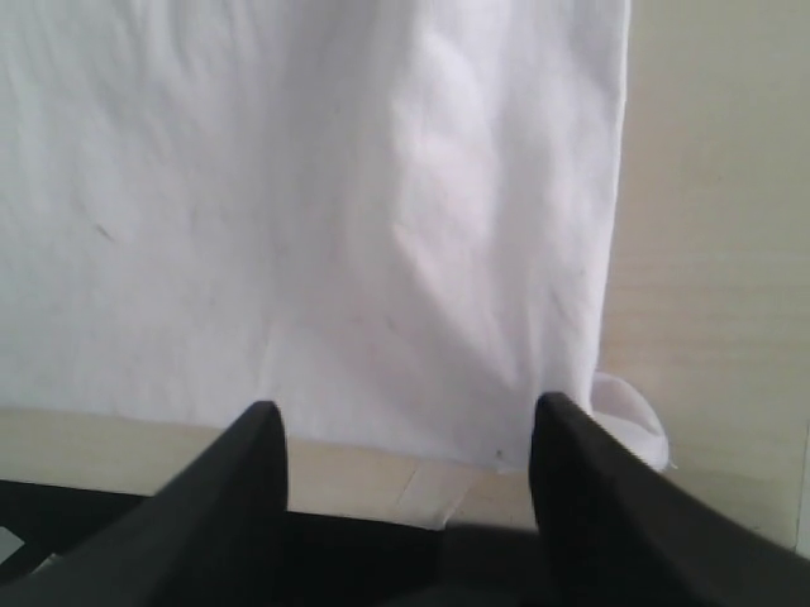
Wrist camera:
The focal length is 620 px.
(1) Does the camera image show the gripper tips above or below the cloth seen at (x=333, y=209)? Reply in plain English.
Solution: The gripper tips appear below the cloth seen at (x=333, y=209) in the camera image.
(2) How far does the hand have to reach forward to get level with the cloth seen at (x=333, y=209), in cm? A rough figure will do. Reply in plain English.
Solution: About 8 cm.
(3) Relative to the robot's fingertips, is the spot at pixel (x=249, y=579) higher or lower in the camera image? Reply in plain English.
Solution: In the camera image, the spot at pixel (x=249, y=579) appears lower than the robot's fingertips.
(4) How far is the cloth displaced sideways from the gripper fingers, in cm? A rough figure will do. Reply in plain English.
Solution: My estimate is 2 cm left.
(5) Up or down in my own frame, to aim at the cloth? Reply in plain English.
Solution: Go up to aim at the cloth.
